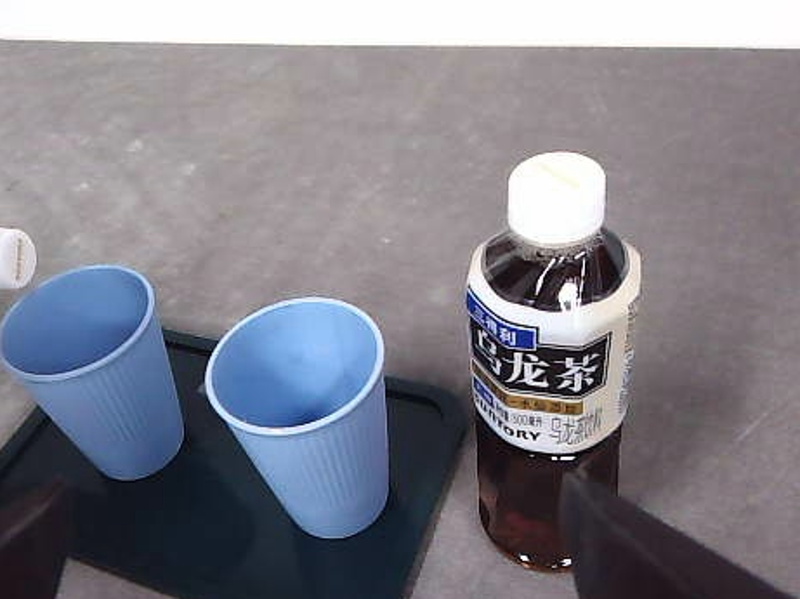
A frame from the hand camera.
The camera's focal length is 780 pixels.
Is it the bottle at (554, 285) or the blue cup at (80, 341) that is farther from the gripper's fingertips? Format: JSON -> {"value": "blue cup"}
Imagine someone sliding the dark tray at (200, 532) over to the bottle. Right or left, in the image? Format: JSON -> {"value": "right"}
Which is true of the bottle compared with the dark tray at (200, 532): it is farther from the camera, or it is closer to the camera? Format: JSON -> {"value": "closer"}
For reaching the dark tray at (200, 532), does the blue cup go up or down in the picture? Format: JSON -> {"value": "down"}
